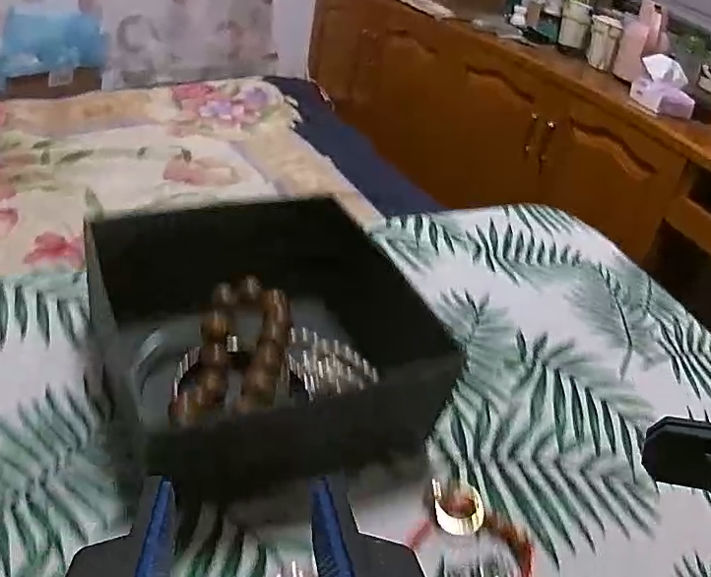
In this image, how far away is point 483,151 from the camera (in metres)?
1.626

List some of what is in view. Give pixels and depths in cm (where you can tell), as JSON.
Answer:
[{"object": "gold ring", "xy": [459, 511]}, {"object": "brown bead bracelet", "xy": [240, 344]}, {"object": "black open box", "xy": [384, 391], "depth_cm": 21.5}, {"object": "red cord", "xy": [523, 557]}]

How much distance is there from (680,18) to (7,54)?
2.053 m

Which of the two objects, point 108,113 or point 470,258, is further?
point 108,113

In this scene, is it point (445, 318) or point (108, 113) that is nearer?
point (445, 318)

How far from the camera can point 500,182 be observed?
1594 millimetres

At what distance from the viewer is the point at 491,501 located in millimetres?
248

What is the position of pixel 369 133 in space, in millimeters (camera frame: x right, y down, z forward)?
(60, -533, 2047)

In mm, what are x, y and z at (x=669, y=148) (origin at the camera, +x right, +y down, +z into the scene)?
(688, -310, 1166)

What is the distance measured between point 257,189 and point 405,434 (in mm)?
857

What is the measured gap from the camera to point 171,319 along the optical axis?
290 millimetres

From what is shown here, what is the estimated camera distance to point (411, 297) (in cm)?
26.3

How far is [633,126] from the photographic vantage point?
4.035 ft

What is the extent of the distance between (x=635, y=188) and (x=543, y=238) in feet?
3.128

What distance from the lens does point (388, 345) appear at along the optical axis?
0.278 meters

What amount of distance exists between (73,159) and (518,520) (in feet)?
3.433

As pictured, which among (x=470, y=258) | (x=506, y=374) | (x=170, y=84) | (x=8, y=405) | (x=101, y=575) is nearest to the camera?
(x=101, y=575)

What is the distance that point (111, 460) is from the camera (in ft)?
0.724
